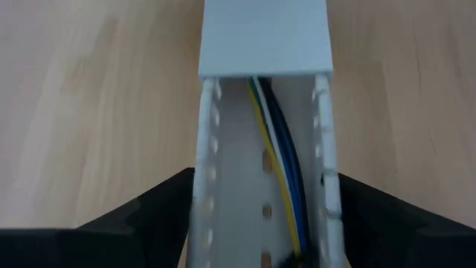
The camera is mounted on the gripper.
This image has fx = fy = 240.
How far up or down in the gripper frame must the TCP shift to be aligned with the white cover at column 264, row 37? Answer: 0.060 meters up.
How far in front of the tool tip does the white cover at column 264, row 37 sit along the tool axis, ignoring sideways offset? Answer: 0.012 meters.
